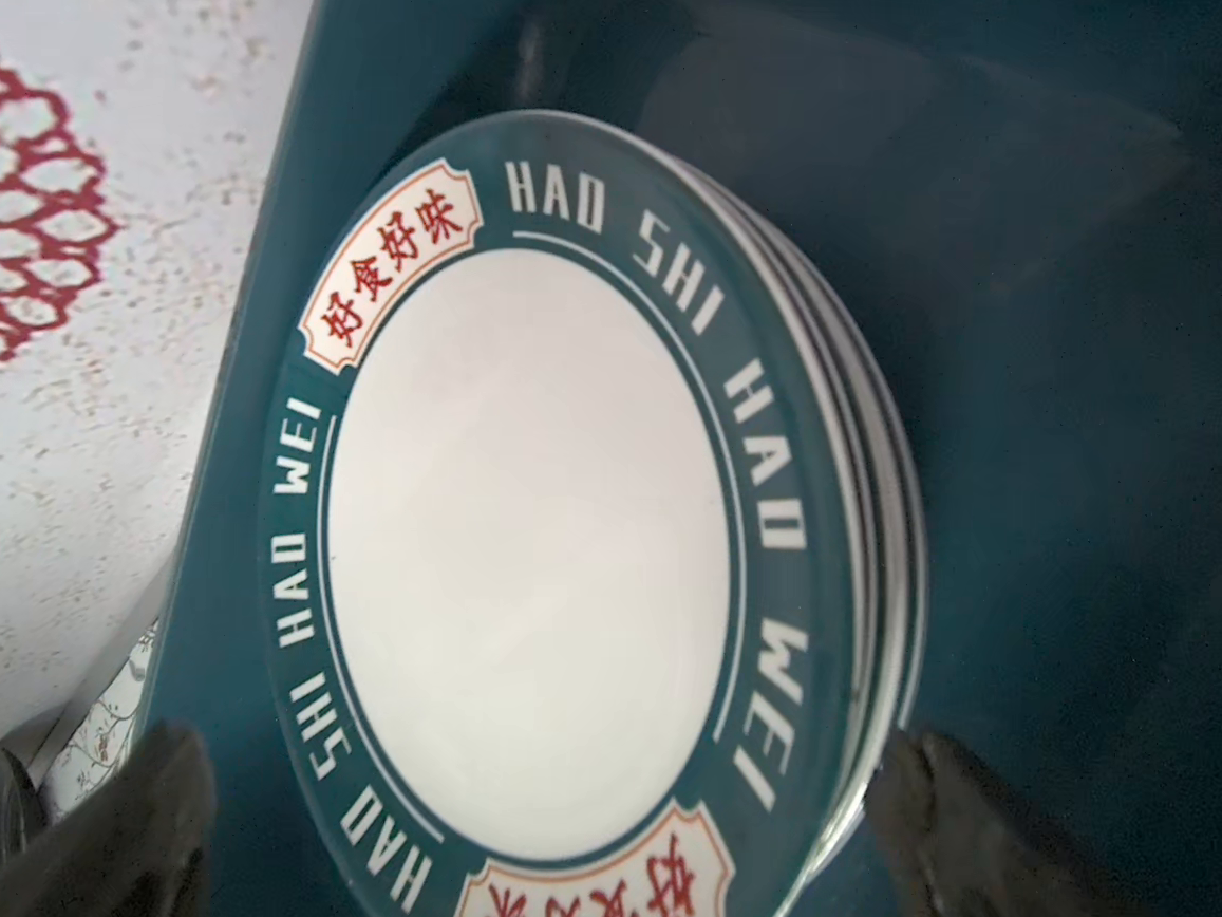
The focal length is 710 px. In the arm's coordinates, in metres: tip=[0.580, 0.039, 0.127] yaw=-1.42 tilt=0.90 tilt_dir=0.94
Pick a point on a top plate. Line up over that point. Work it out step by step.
Top plate: at (531, 563)
Where the gripper would land: (721, 687)
Gap right in the picture ≈ -0.051 m
Gap up in the picture ≈ 0.016 m
Picture right, in the arm's axes = (cos(yaw), sin(yaw)) = (cos(-1.42), sin(-1.42)) = (0.150, -0.989)
Picture up, in the arm's axes = (-sin(yaw), cos(yaw)) = (0.989, 0.150)
Move = gap right × picture right + gap up × picture up = -0.051 × (0.150, -0.989) + 0.016 × (0.989, 0.150) = (0.008, 0.053) m
Goal = tip + move = (0.580, 0.039) + (0.008, 0.053) = (0.588, 0.092) m
Length of the move = √(0.008² + 0.053²) = 0.054 m
Lined up before moving (within 0.02 m)? 0.054 ≥ 0.02, so no
